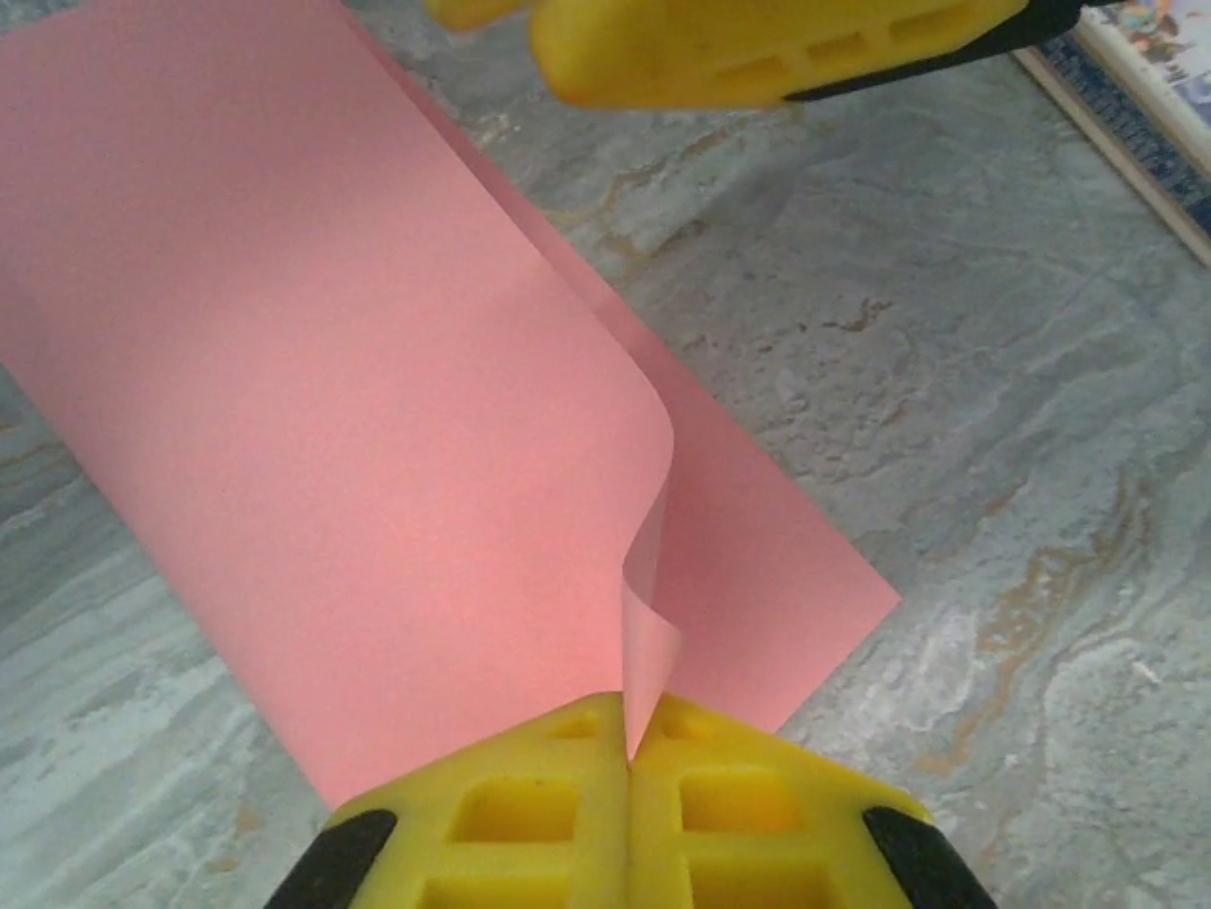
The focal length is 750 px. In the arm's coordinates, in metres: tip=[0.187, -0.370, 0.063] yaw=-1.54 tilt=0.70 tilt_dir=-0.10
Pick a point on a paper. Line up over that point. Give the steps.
Paper: at (375, 421)
Going straight down, the gripper lands at: (600, 705)
Offset right in the image ≈ -0.042 m
Offset up in the image ≈ 0.052 m
Image right, in the arm's axes = (cos(yaw), sin(yaw)) = (cos(-1.54), sin(-1.54)) = (0.031, -1.000)
Image up, in the arm's axes = (-sin(yaw), cos(yaw)) = (1.000, 0.031)
Move = offset right * image right + offset up * image up = -0.042 * (0.031, -1.000) + 0.052 * (1.000, 0.031) = (0.051, 0.044) m
Goal = tip + move = (0.187, -0.370) + (0.051, 0.044) = (0.238, -0.326) m
Length of the move = sqrt(0.051^2 + 0.044^2) = 0.067 m
Lined up already (within 0.02 m)? 0.067 >= 0.02, so no
